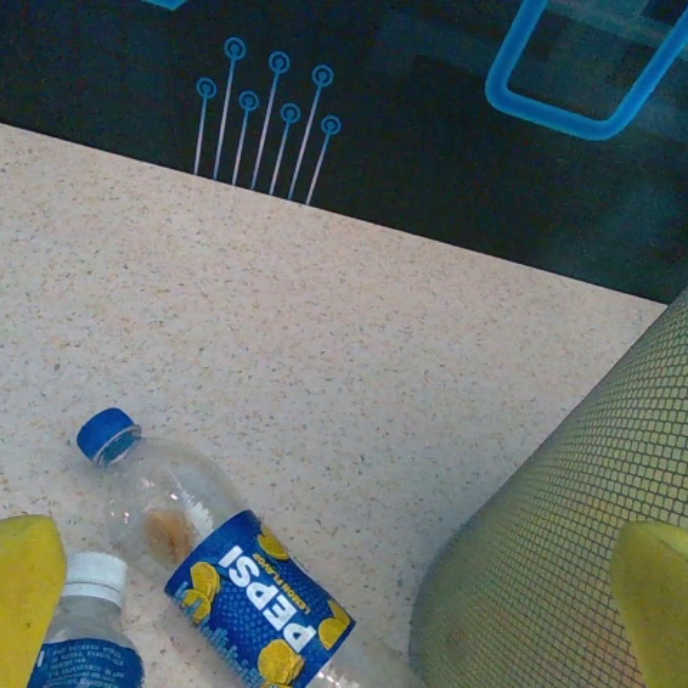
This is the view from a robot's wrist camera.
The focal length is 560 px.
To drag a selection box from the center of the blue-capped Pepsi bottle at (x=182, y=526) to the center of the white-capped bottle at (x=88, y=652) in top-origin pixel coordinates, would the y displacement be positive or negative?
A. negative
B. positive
B
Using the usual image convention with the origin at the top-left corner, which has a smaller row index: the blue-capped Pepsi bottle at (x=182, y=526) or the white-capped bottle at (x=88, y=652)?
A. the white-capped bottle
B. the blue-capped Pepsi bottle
B
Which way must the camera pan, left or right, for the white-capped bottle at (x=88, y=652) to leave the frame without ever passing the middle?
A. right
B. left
A
